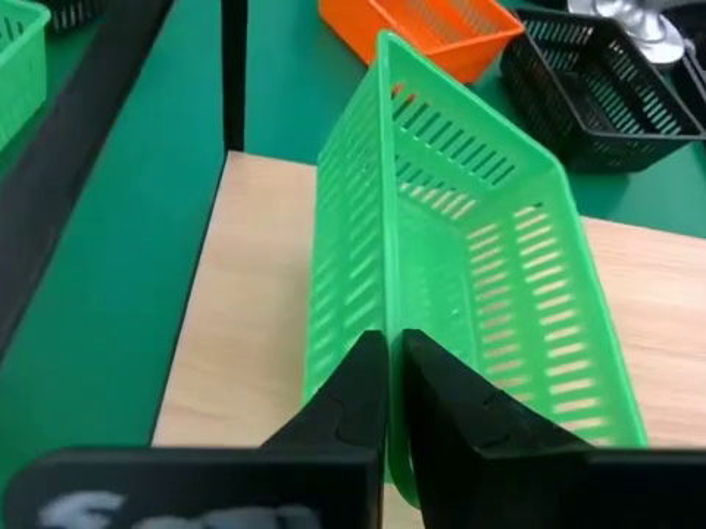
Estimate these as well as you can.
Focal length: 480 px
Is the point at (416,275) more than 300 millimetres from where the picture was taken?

nope

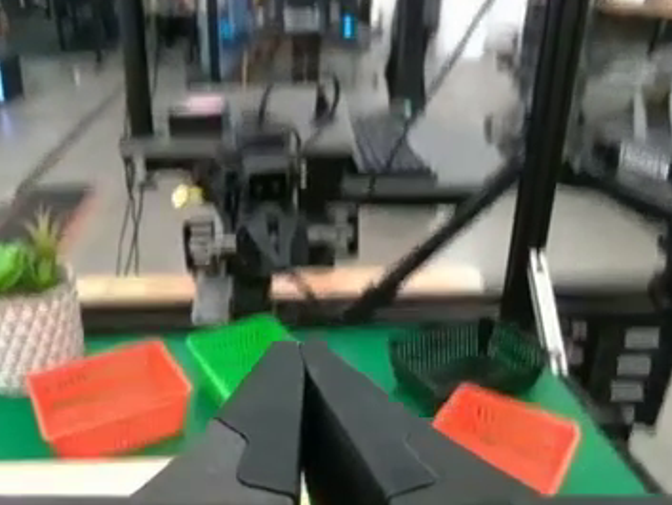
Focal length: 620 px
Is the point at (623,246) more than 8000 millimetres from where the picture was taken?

nope

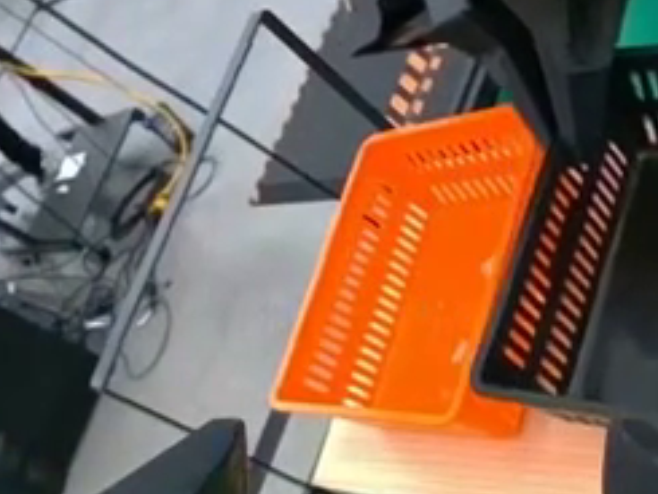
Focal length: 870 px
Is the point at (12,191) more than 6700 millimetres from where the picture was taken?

nope

